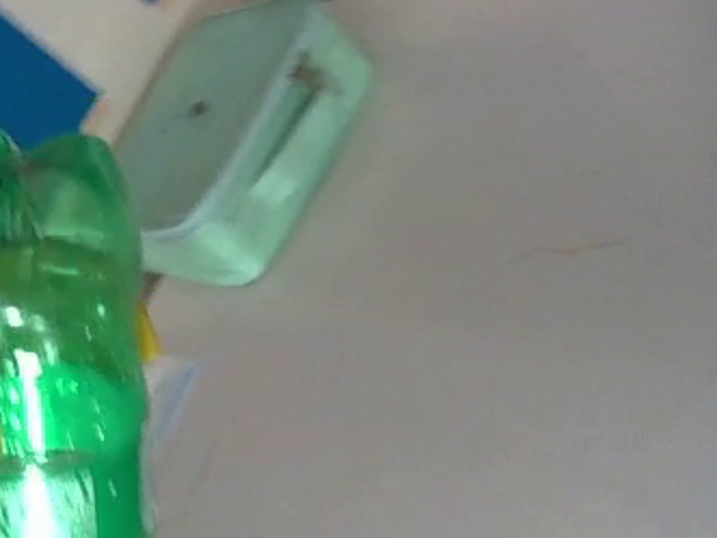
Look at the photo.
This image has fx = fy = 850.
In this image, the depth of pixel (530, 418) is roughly 50.5 centimeters.
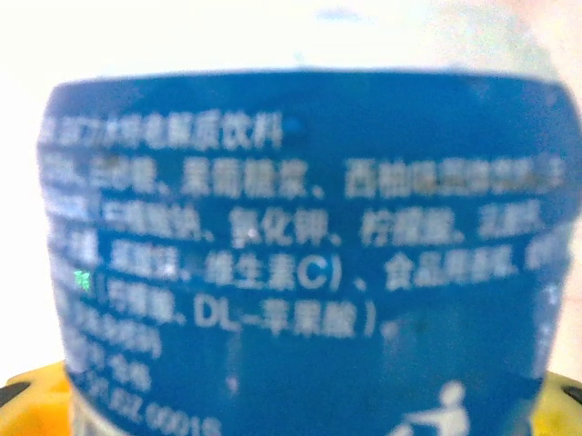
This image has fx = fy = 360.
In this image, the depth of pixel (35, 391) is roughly 6.1 centimeters.
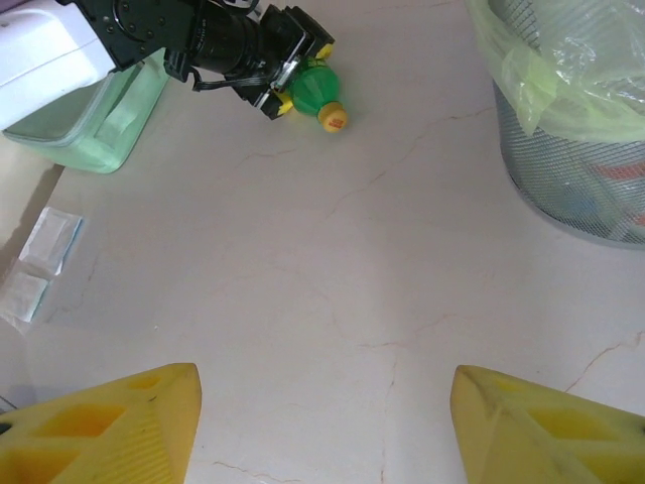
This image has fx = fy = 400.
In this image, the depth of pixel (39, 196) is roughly 72.0 centimeters.
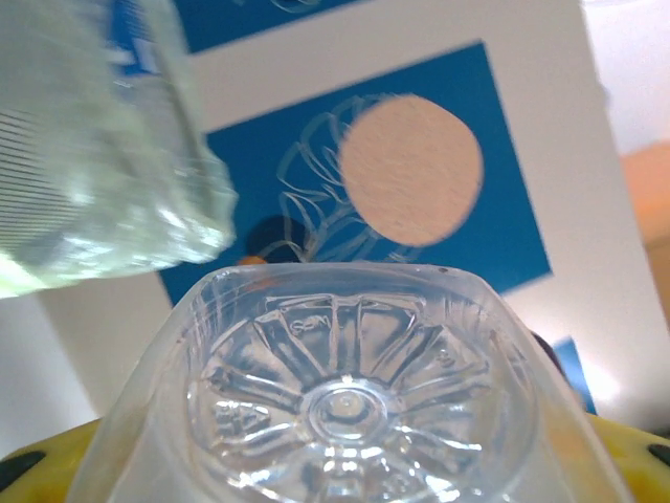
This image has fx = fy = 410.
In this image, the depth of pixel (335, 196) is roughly 65.3 centimeters.
